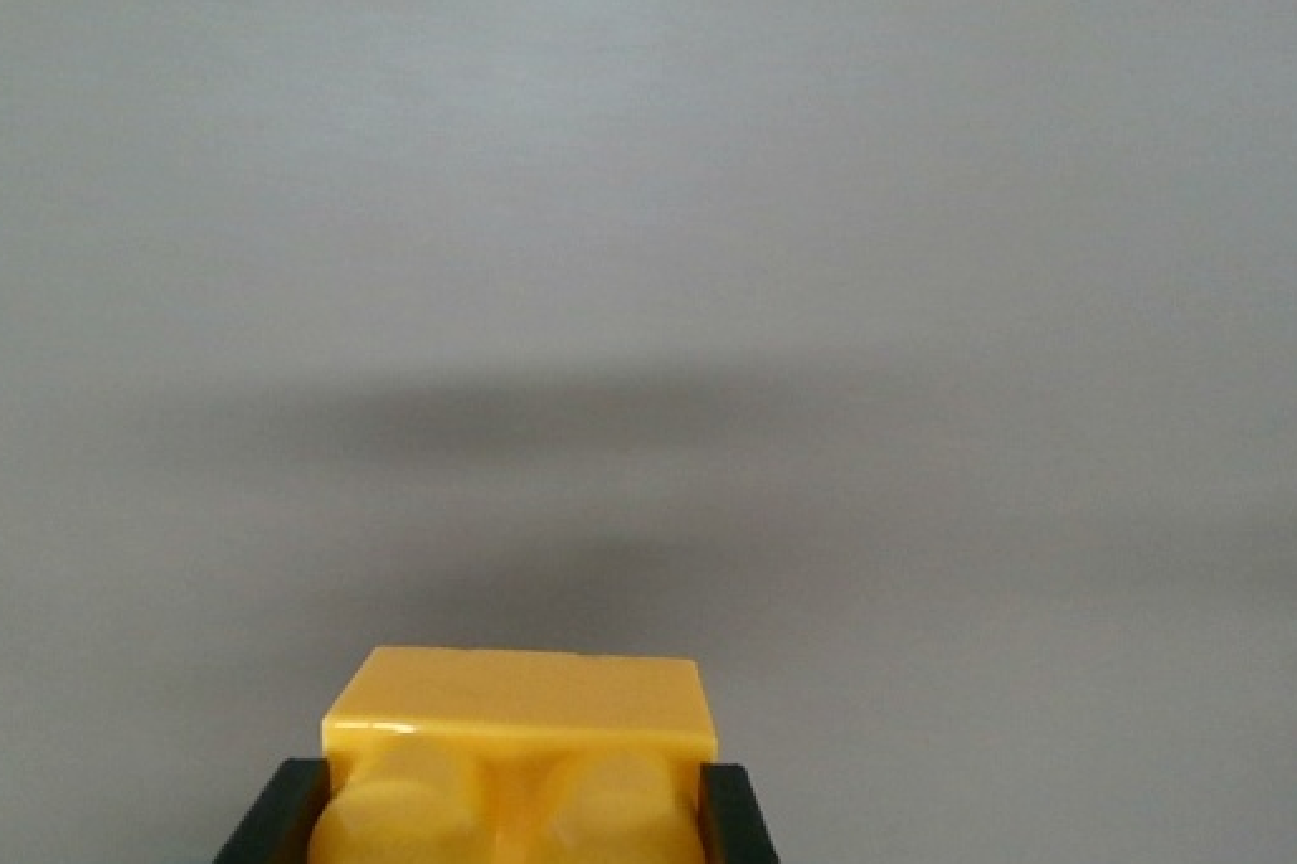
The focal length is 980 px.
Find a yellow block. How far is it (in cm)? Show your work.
Pixel: (502, 779)
Opposite edges: (334, 794), (693, 814)
Apparent span = sqrt((693 - 334)**2 + (814 - 794)**2) = 360 px
Physical span ~ 5.2 cm
Depth = focal length * physical span / apparent span = 980 * 5.2 / 360 = 14.2 cm
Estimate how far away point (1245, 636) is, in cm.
39.3
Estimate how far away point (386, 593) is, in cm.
37.1
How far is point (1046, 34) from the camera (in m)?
0.335
